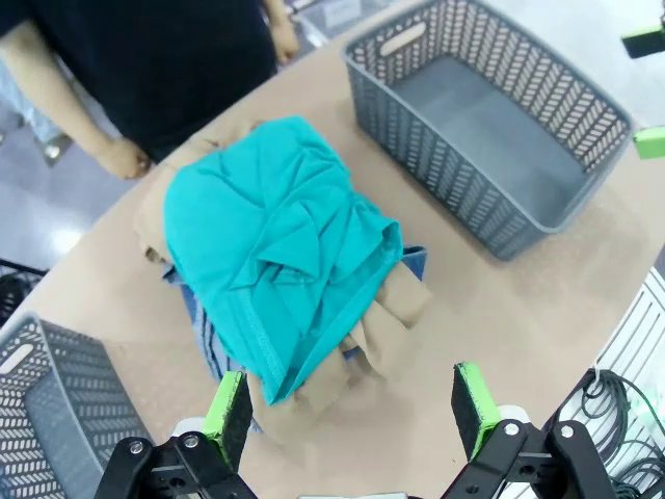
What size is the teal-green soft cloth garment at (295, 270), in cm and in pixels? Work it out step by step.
True span ~ 19.1 cm
Endpoints: (199, 161), (349, 331)
Span in pixels = sqrt((349 - 199)**2 + (331 - 161)**2) = 227 px
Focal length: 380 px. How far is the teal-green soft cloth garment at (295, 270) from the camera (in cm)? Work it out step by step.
Depth = focal length * true span / span in pixels = 380 * 19.1 / 227 = 32.0 cm
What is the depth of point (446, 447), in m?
0.36
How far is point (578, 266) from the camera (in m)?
0.40
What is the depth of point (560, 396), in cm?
36.0
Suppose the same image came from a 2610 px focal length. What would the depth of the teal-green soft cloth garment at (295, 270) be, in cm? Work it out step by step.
Depth = focal length * true span / span in pixels = 2610 * 19.1 / 227 = 219.6 cm
